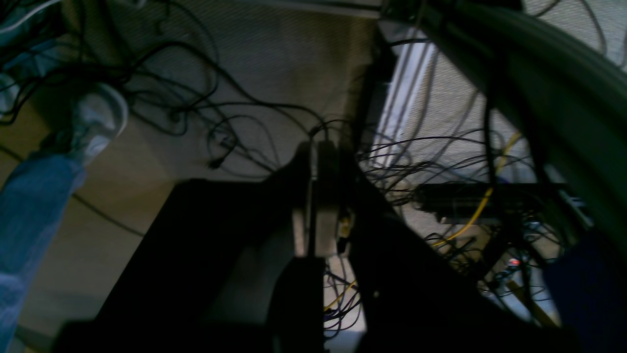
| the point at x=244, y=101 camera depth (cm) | 65 |
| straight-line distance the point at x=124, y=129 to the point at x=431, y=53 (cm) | 79 |
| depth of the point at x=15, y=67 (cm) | 56 |
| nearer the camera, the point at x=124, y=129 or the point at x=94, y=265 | point at x=124, y=129 |
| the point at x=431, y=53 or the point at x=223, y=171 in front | point at x=431, y=53 |
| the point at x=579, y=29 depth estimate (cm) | 55 |
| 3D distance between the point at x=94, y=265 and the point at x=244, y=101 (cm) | 114 |
